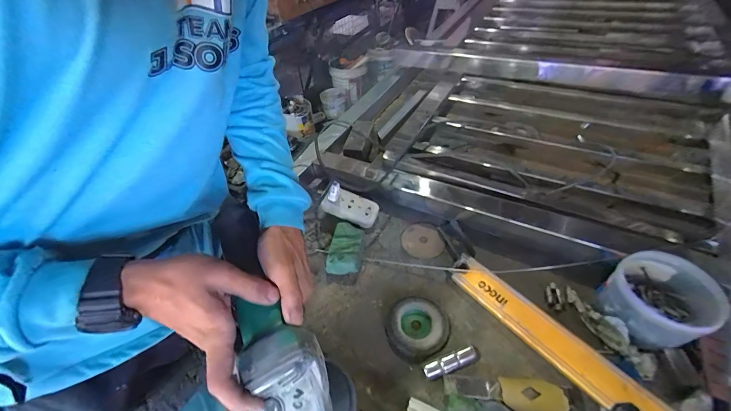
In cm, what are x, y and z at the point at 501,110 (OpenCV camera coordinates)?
(40.9, -28.5, 92.5)

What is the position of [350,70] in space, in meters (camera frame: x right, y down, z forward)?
(-0.126, -1.109, 2.532)

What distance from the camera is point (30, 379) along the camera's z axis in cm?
32.8

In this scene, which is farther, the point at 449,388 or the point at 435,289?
the point at 435,289

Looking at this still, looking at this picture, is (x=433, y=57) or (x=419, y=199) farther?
(x=433, y=57)

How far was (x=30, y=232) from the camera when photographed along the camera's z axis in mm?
251

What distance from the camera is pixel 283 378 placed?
269 millimetres

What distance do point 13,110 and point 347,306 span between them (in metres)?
0.451

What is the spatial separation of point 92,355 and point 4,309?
7.47 inches

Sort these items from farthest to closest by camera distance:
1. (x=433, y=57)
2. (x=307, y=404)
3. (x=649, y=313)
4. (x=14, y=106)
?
(x=433, y=57), (x=649, y=313), (x=307, y=404), (x=14, y=106)

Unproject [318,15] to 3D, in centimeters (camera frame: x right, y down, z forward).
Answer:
(-35.4, -143.5, 232.4)

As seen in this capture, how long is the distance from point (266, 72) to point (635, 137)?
0.900 meters

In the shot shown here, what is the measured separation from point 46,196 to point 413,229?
527 millimetres

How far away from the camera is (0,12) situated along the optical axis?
0.485ft

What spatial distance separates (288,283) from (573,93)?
95.5 centimetres

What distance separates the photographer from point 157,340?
0.393 m

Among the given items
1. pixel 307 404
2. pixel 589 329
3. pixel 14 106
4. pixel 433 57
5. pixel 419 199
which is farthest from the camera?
pixel 433 57

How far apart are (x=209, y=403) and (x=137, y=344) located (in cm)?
13.6

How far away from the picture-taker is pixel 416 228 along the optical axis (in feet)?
2.084

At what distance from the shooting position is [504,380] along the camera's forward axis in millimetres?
415

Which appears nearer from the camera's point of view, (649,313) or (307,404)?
(307,404)

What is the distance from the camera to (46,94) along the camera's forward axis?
0.184 m

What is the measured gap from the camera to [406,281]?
544 millimetres
